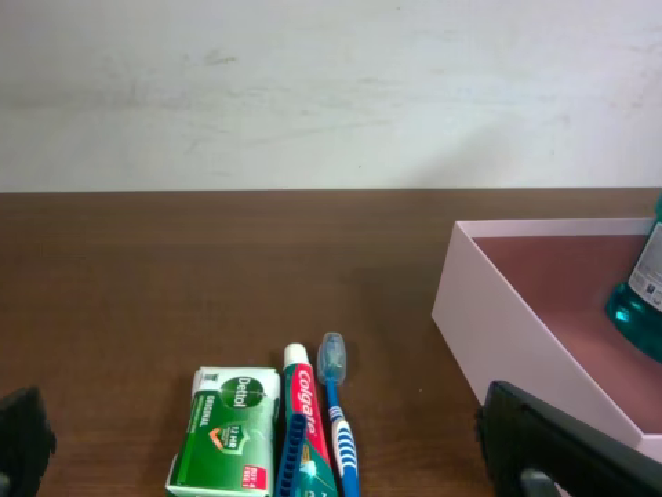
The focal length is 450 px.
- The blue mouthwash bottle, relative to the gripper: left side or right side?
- Right, as far as I can tell.
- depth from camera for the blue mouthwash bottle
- Roughly 32.8 cm.
